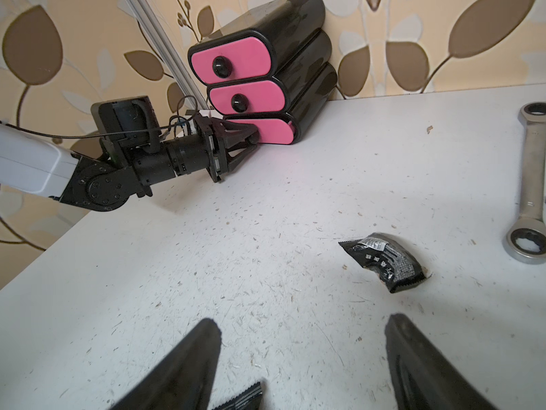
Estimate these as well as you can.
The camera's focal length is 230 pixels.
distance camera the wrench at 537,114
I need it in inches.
11.8 inches

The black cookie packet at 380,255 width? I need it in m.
0.035 metres

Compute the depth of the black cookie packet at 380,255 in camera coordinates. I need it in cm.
22.3 centimetres

